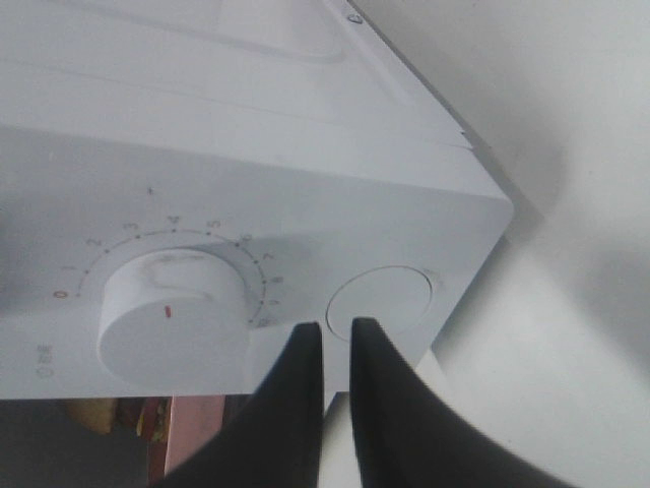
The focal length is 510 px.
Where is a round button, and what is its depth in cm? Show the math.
Location: (381, 301)
Edges: (328, 328), (428, 281)
Apparent span = √((428 − 328)² + (328 − 281)²) = 110 px
True span ≈ 3.5 cm
Distance from the camera = focal length × true span ÷ apparent span = 510 × 3.5 ÷ 110 = 16.2 cm
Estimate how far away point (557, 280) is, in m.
0.158
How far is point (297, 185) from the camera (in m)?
0.125
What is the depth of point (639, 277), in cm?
13.3
